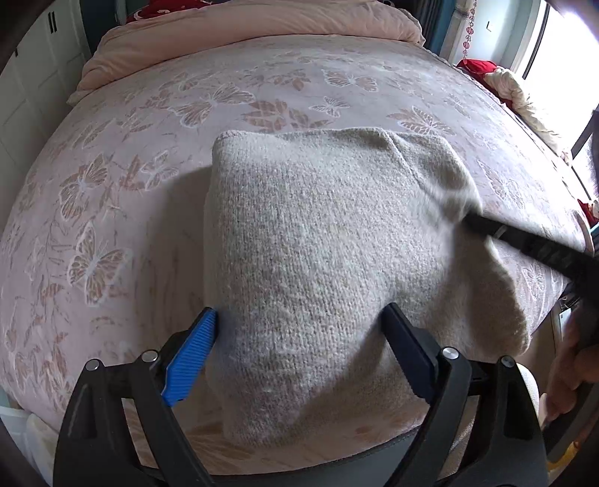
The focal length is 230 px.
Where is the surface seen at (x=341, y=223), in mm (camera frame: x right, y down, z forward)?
(26, -13, 137)

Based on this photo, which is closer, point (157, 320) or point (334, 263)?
point (334, 263)

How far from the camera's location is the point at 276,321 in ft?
0.34

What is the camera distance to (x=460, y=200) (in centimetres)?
16.6

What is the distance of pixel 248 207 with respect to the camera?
0.14 metres

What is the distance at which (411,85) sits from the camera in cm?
43.4

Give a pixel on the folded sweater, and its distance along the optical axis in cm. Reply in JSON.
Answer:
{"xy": [330, 255], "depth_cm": 12.4}

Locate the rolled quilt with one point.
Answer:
(239, 33)

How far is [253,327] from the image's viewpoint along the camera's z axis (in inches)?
4.08

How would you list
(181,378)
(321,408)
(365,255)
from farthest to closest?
(365,255) → (321,408) → (181,378)

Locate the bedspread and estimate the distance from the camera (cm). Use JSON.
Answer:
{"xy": [149, 149], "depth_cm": 26.4}

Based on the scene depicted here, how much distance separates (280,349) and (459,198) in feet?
0.62

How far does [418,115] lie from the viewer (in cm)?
34.5

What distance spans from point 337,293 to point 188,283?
0.13m

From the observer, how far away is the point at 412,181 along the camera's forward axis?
0.17 meters

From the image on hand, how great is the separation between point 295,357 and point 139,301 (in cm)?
15.9

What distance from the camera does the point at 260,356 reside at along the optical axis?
3.81 inches

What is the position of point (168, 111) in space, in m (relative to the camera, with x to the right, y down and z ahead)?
(-0.235, -0.239, 0.316)

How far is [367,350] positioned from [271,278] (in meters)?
0.06
